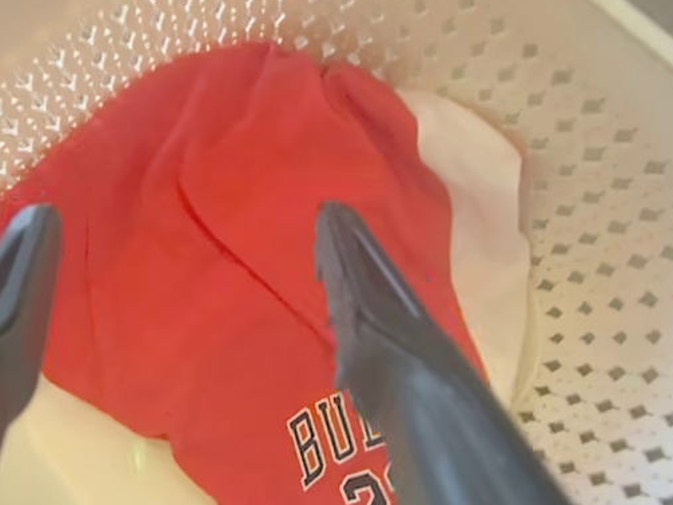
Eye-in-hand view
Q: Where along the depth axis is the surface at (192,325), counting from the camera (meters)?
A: Roughly 0.241 meters.
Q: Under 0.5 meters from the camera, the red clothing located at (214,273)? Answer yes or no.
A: Yes.
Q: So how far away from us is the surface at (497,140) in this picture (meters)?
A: Roughly 0.240 meters.
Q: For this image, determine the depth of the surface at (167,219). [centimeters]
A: Roughly 23.5 centimeters.
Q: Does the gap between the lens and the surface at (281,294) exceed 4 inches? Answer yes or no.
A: Yes.
